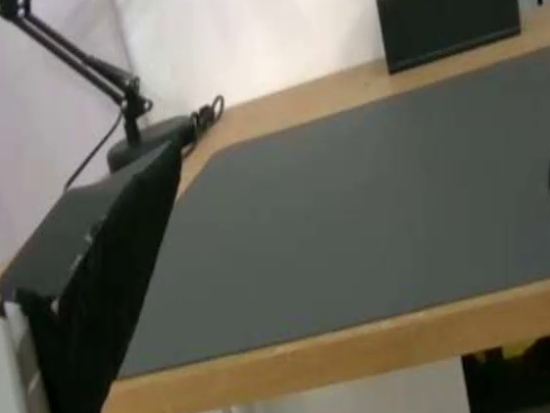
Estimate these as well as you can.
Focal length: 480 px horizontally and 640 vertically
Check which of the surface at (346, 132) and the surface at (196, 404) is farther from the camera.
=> surface at (346, 132)
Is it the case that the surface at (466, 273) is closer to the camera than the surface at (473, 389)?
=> yes
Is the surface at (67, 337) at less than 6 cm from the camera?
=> no
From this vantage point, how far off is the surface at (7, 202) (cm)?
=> 105.3
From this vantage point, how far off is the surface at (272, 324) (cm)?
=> 30.7
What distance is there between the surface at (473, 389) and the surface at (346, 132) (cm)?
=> 85.4
